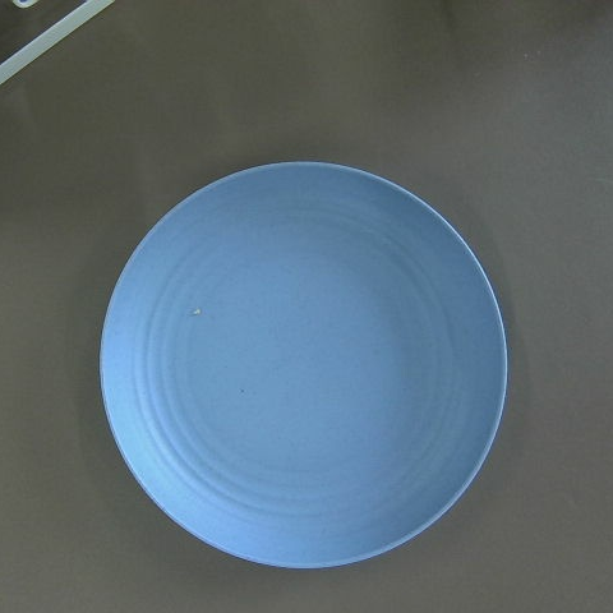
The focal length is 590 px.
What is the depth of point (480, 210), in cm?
35.8
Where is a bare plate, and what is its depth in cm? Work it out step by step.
Location: (303, 364)
Edges: (100, 365), (507, 365)
Apparent span = 507 − 100 = 407 px
Real span ≈ 23.0 cm
Distance = focal length × real span / apparent span = 590 × 23.0 / 407 = 33.3 cm
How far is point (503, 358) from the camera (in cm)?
33.3
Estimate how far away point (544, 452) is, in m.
0.346
